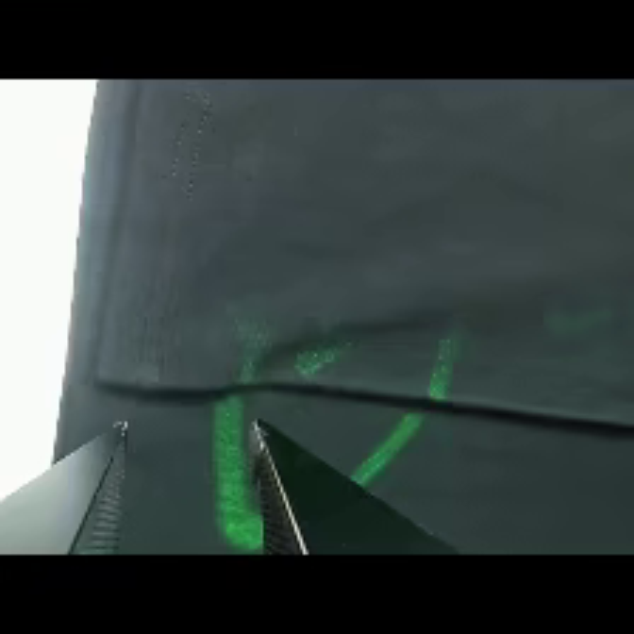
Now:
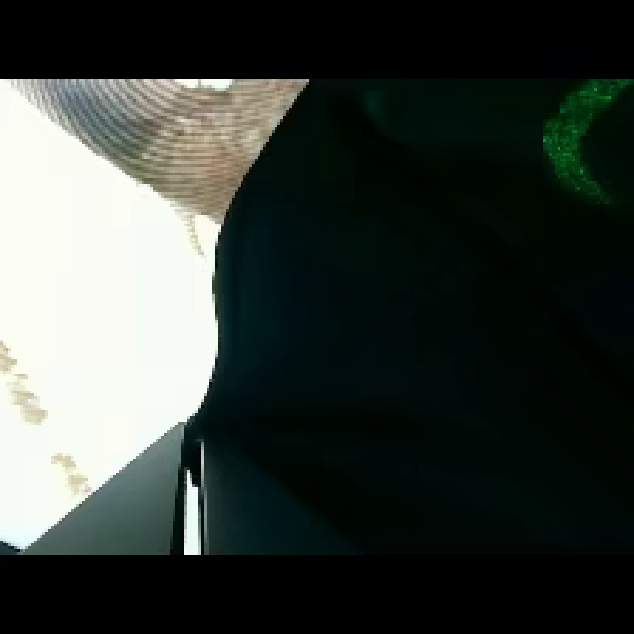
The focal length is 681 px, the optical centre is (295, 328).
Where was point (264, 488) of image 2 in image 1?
on the gripper
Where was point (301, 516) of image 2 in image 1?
on the gripper
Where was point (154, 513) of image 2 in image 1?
on the gripper
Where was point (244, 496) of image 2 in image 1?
on the gripper
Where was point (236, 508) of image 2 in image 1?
on the gripper
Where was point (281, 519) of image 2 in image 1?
on the gripper
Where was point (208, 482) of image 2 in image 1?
on the gripper
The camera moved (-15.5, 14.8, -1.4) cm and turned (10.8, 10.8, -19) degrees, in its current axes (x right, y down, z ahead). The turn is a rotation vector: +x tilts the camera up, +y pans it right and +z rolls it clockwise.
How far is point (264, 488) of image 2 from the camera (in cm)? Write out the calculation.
Match in image 1: it moves with the camera, so can't triangulate
Depth: about 12.1 cm
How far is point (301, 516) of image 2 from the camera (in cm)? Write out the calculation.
Match in image 1: it moves with the camera, so can't triangulate
Depth: about 11.4 cm
